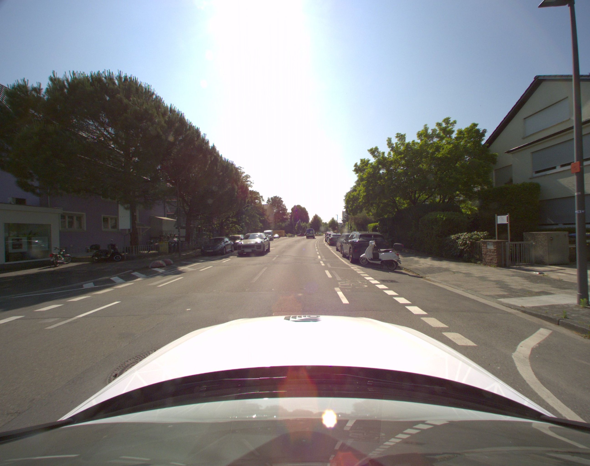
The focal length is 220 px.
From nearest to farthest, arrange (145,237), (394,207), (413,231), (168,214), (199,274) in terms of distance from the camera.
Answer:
(199,274), (413,231), (394,207), (145,237), (168,214)

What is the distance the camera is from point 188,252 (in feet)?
67.1

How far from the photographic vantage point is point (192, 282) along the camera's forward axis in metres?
7.31

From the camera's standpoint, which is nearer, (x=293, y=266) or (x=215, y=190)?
(x=293, y=266)

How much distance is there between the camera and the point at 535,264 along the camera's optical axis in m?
8.40

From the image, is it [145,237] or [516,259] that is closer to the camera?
[516,259]

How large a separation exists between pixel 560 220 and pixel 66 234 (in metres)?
31.1

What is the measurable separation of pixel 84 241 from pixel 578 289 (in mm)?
26715

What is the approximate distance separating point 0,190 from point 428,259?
1058 inches

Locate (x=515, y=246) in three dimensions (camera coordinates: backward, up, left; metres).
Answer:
(-9.87, -0.66, -9.70)

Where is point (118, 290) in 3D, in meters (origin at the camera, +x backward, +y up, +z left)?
(-6.51, -1.71, 5.32)

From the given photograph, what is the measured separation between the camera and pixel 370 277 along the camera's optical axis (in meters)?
7.44

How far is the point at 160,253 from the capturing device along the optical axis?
57.7 ft

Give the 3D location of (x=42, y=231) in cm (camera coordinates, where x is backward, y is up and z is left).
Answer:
(-1436, 3, 1667)

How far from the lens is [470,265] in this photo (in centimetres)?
885

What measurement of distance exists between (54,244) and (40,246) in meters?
0.62

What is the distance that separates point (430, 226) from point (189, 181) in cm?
1743

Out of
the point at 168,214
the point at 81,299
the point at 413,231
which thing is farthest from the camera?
the point at 168,214

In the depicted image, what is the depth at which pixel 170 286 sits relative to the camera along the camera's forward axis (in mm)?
6743

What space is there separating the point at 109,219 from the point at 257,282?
20.8 meters

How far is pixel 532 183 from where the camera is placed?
11.9 m

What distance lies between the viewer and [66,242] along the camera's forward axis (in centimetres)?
1616

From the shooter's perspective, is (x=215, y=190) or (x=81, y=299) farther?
(x=215, y=190)
